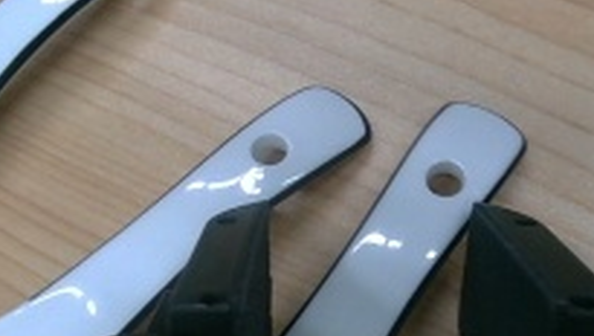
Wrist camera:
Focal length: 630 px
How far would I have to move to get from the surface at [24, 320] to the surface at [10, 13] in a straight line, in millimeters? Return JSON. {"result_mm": 64}
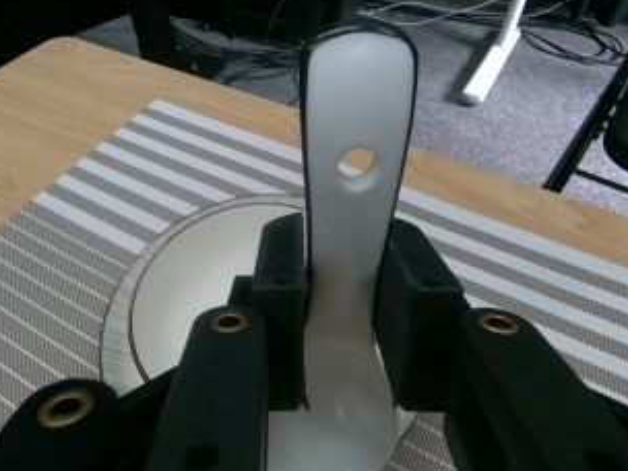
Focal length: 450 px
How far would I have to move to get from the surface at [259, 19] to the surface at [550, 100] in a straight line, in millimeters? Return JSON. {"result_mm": 972}
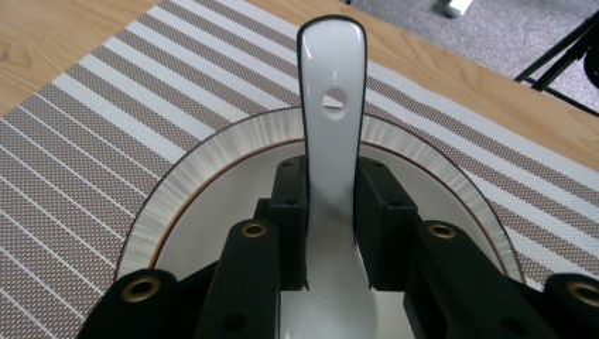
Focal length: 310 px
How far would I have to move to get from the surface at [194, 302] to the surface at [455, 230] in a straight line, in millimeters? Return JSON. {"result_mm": 61}
